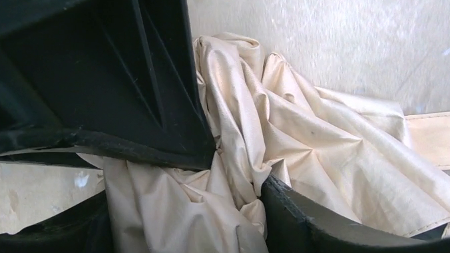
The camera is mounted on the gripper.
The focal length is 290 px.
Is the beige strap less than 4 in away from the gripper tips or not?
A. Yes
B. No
B
